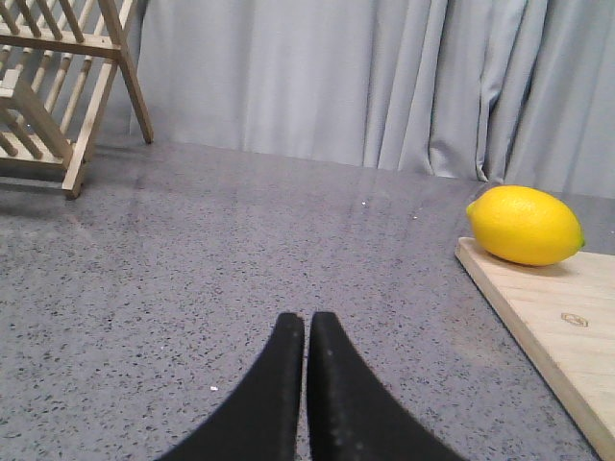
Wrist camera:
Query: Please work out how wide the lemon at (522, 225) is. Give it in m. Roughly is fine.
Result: I'd put it at 0.06m.
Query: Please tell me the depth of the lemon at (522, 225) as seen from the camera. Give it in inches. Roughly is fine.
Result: 15in from the camera.
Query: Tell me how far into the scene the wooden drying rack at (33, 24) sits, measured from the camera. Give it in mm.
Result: Around 502mm.
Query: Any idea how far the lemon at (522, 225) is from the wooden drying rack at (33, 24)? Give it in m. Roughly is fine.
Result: Somewhere around 0.52m.
